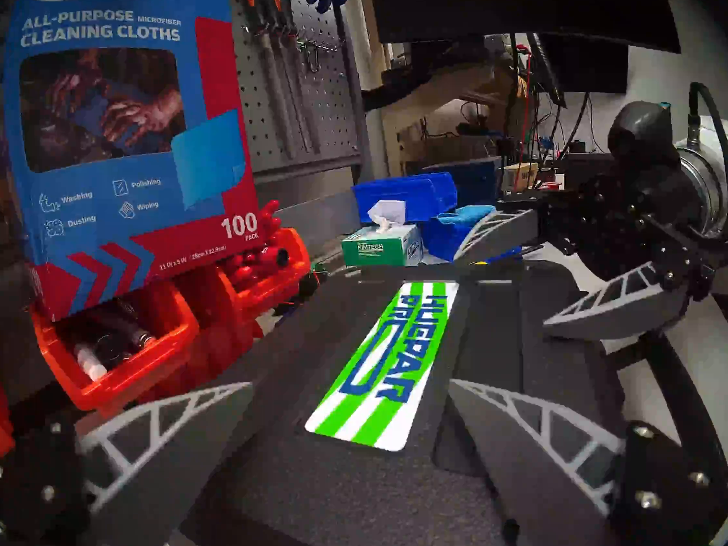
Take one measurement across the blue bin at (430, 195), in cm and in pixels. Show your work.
True size ≈ 8.3 cm
Opposite edges: (403, 177), (409, 221)
Apparent size = √((409 - 403)² + (221 - 177)²) = 44 px
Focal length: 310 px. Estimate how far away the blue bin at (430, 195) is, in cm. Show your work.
Distance = focal length · true size / apparent size = 310 · 8.3 / 44 = 58.5 cm
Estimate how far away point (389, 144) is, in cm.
96.4
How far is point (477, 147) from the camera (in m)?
1.033
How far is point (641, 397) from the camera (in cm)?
22.6
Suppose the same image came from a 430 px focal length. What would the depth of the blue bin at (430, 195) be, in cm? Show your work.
Distance = focal length · true size / apparent size = 430 · 8.3 / 44 = 81.1 cm
